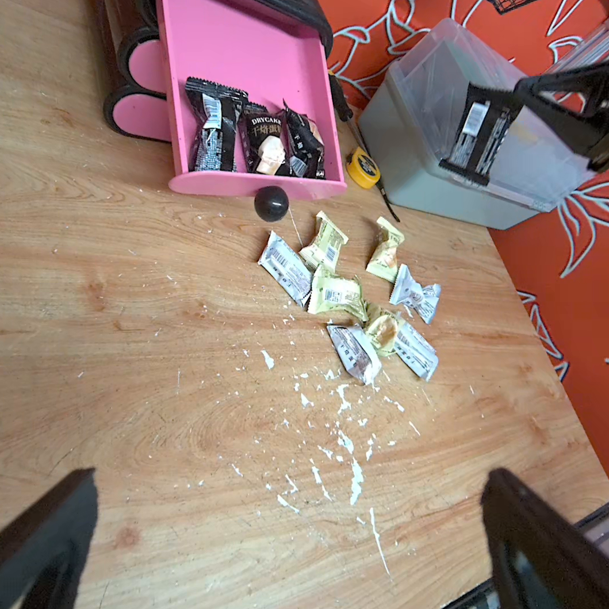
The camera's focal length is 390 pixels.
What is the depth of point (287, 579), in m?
0.295
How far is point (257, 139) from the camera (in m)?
0.340
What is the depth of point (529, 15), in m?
0.685
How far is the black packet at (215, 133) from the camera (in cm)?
30.9
